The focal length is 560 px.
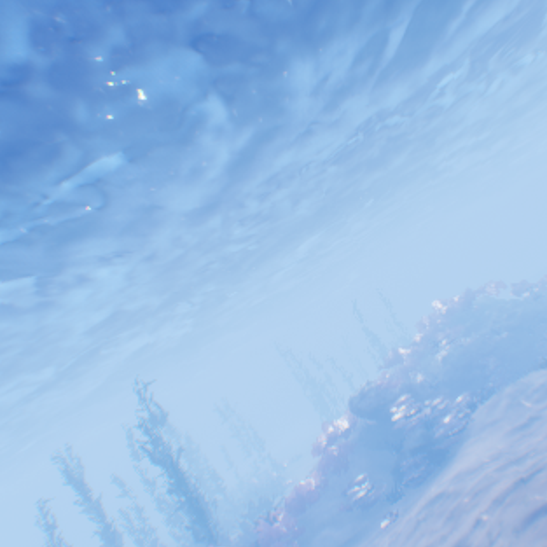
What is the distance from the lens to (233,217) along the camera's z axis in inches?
996

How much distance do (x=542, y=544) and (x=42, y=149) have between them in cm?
1283

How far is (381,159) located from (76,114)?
1985cm

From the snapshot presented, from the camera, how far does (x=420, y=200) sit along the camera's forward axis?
49331mm

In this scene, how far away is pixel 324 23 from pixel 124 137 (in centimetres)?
589

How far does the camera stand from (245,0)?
12045 mm

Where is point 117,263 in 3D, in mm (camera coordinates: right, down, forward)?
(-5837, -456, 22916)

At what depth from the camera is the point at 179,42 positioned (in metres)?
12.3

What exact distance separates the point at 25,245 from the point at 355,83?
11533 mm

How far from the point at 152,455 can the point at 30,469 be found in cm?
6039

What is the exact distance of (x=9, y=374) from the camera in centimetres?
2948

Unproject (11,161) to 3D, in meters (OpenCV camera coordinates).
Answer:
(-5.66, -2.51, 13.31)

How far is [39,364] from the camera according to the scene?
30647 mm

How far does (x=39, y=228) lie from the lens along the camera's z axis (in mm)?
16899

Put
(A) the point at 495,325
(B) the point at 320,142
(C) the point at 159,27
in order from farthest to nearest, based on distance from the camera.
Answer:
(A) the point at 495,325 > (B) the point at 320,142 > (C) the point at 159,27

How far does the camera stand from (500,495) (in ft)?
35.6

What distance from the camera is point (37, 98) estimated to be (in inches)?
464

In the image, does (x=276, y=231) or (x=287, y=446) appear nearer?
(x=276, y=231)

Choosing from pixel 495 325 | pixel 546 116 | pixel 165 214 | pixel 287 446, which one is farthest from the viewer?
pixel 287 446

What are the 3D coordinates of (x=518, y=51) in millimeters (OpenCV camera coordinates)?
(11686, -10561, 24874)

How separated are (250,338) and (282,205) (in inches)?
2043

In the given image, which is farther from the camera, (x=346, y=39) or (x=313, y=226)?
(x=313, y=226)

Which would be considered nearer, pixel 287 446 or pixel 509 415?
pixel 509 415
